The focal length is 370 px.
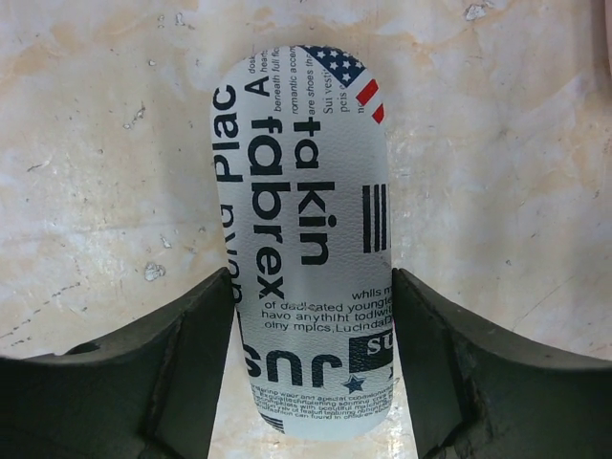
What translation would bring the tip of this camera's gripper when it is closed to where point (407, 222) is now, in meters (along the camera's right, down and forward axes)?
(0.042, -0.023, 0.018)

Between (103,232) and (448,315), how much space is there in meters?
0.138

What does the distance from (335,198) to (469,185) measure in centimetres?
7.7

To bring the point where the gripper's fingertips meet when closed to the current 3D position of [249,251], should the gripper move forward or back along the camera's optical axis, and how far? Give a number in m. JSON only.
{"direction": "back", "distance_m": 0.019}

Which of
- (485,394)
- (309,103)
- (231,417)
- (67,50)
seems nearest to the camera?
(485,394)

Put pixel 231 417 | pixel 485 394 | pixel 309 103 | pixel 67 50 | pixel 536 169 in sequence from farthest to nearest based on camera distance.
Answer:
pixel 231 417 > pixel 536 169 > pixel 67 50 > pixel 309 103 > pixel 485 394

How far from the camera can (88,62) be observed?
13.8cm

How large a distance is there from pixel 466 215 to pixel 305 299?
0.087m

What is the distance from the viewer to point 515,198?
16.9cm

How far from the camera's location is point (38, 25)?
134 mm

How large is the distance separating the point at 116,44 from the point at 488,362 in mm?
157

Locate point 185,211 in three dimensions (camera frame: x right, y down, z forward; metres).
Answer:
(-0.053, -0.008, 0.157)

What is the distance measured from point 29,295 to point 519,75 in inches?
9.02

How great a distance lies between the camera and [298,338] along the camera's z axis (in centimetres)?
13.8

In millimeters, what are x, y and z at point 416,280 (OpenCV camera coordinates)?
(36, 17, 128)

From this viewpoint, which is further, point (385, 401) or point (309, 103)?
point (385, 401)

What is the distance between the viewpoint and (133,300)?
16.5cm

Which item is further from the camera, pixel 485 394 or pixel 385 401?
pixel 385 401

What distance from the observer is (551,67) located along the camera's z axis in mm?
154

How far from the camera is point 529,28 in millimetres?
149

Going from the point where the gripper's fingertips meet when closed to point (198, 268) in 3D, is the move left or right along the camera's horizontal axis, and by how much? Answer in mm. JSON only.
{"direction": "left", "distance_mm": 50}

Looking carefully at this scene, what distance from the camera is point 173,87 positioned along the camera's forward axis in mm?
144

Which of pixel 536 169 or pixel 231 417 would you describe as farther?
pixel 231 417

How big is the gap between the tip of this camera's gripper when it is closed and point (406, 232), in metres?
0.050

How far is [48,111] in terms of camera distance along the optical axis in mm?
142

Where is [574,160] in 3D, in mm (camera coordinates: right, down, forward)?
(119, -31, 166)
